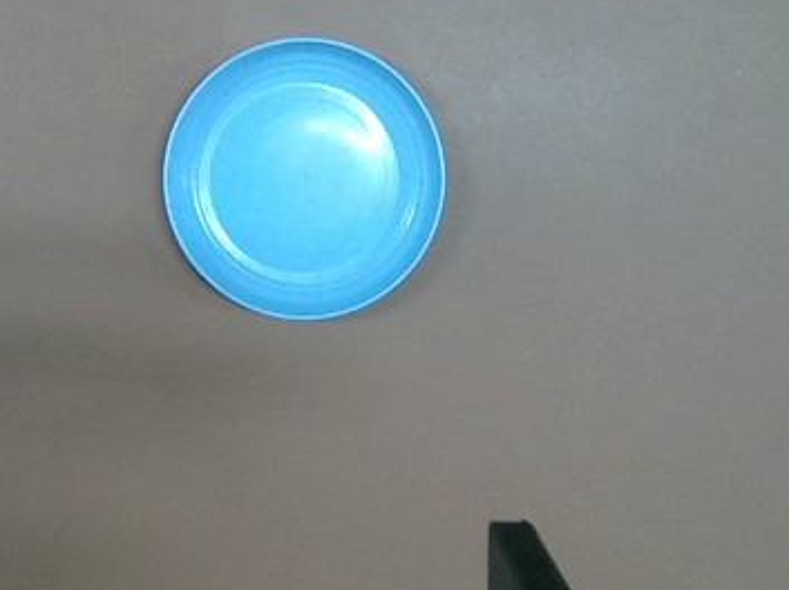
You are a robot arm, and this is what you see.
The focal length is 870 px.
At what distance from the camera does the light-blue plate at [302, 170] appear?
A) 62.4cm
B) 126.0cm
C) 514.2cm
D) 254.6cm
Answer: A
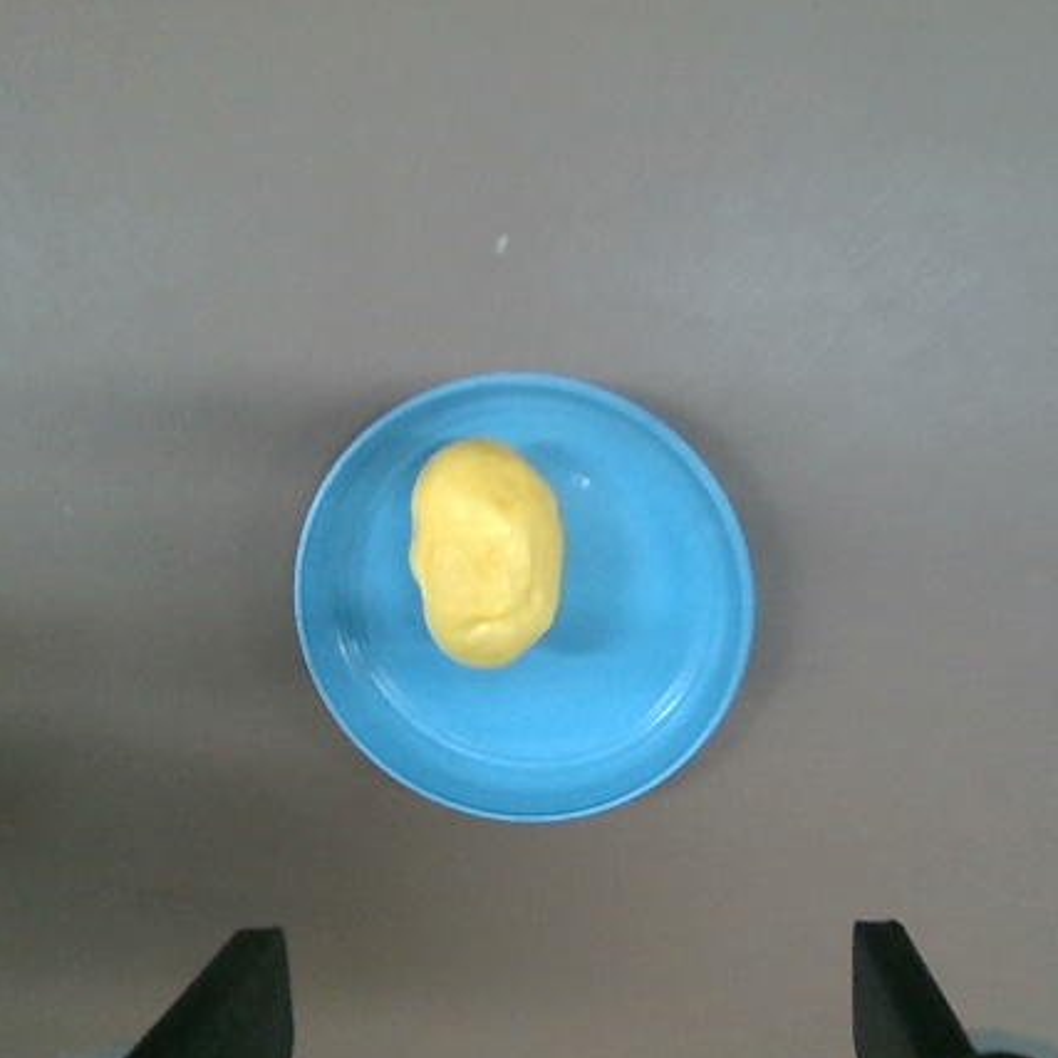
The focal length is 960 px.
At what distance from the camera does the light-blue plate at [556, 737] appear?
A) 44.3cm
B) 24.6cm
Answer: A
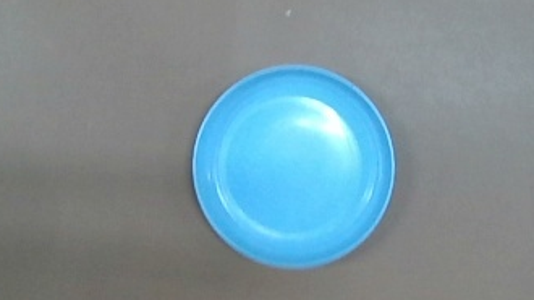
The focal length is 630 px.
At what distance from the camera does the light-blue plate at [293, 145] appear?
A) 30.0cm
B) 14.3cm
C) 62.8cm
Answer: C
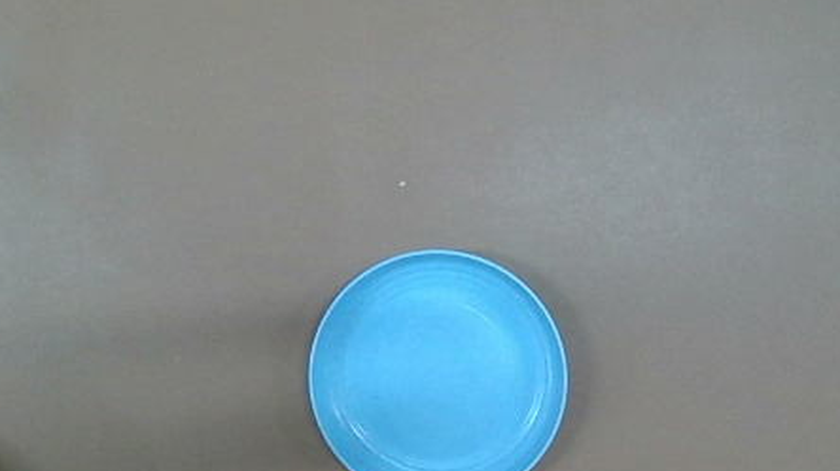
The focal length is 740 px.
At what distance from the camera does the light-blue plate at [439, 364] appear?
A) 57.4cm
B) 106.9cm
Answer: A
